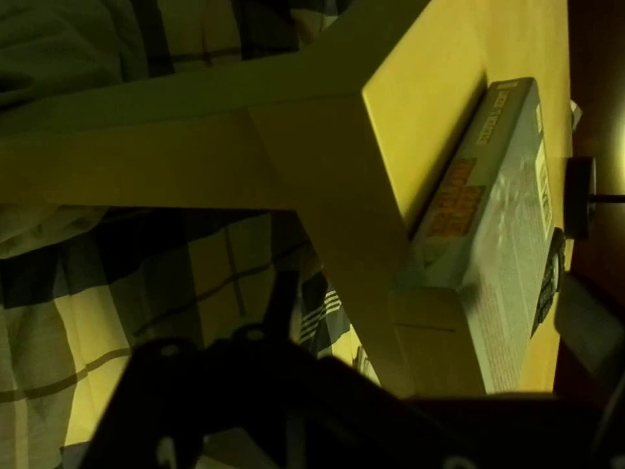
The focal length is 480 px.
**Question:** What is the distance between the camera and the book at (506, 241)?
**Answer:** Somewhere near 201 millimetres.

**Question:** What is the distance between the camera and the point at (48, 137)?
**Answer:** Somewhere near 259 millimetres.

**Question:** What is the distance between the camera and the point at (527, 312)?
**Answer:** Somewhere near 240 millimetres.

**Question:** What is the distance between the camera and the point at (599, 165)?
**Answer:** Somewhere near 1612 millimetres.

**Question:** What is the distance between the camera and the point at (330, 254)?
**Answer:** Somewhere near 215 millimetres.

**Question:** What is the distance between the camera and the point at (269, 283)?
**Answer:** Somewhere near 758 millimetres.

